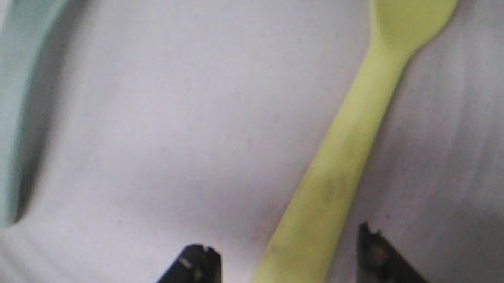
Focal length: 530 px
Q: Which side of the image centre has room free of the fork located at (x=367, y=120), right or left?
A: Left.
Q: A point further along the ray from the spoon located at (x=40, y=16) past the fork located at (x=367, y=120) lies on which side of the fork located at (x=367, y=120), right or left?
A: Right.
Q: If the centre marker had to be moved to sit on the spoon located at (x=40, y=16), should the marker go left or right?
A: Left.
